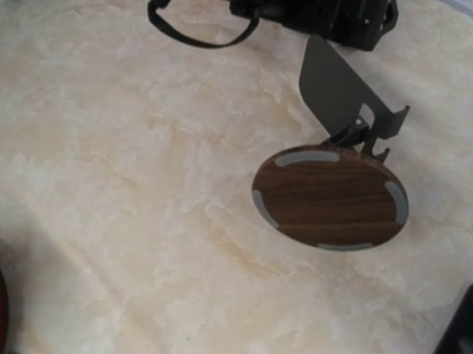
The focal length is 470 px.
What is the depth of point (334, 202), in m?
0.27
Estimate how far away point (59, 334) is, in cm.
28.8
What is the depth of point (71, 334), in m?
0.29
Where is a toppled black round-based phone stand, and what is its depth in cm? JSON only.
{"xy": [331, 196], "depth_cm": 26.4}
